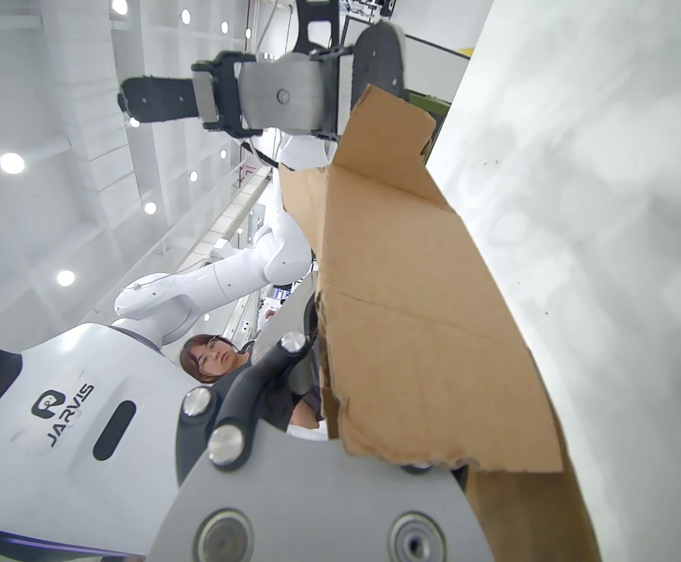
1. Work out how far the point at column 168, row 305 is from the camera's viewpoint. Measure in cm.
48.2 cm.
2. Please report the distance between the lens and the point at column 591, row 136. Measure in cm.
18.4 cm.
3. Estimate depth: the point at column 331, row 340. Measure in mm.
62 mm.
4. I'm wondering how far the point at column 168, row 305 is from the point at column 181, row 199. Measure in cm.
622.2 cm.
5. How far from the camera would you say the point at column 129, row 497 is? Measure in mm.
269 mm.
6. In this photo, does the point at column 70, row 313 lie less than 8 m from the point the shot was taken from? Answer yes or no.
Yes.
